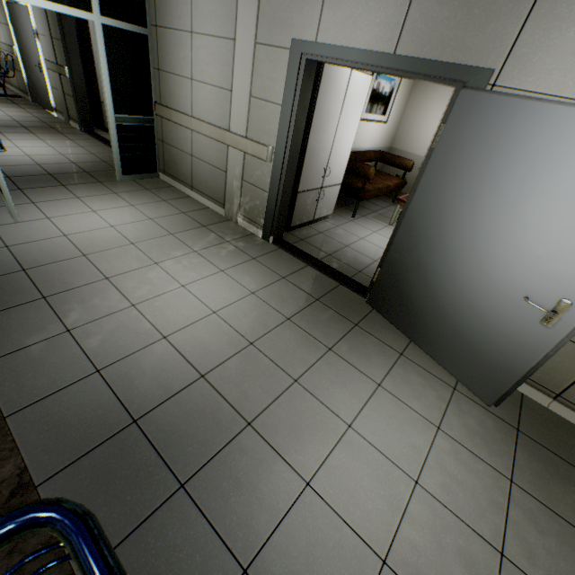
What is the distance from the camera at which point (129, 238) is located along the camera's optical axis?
343 cm

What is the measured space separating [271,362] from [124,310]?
53.7 inches

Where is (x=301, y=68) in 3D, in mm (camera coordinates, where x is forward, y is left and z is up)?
(2889, -140, 2198)

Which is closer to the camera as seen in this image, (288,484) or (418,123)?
(288,484)

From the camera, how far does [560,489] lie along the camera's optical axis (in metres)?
1.96

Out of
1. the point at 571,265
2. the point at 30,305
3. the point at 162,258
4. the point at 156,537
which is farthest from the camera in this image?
the point at 162,258

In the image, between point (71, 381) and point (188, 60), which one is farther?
point (188, 60)

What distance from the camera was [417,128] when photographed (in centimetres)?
672

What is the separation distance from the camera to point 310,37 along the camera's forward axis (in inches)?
107

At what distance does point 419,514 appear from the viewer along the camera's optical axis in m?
1.67

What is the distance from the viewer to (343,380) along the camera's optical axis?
2.34 metres

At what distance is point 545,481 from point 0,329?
13.2 ft

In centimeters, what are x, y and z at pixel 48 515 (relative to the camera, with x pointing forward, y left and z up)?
(65, 54, -52)

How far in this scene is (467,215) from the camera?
7.27 ft

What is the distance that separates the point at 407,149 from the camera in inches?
276

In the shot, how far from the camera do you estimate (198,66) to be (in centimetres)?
374

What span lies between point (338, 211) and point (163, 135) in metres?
3.31

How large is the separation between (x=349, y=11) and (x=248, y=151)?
66.7 inches

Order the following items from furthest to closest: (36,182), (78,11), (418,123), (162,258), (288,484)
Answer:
1. (418,123)
2. (36,182)
3. (78,11)
4. (162,258)
5. (288,484)

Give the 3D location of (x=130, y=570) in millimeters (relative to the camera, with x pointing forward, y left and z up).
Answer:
(1278, 697, -1260)

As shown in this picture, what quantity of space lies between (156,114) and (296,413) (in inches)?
195

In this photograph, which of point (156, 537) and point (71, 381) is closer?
point (156, 537)

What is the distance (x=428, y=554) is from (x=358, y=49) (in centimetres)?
361
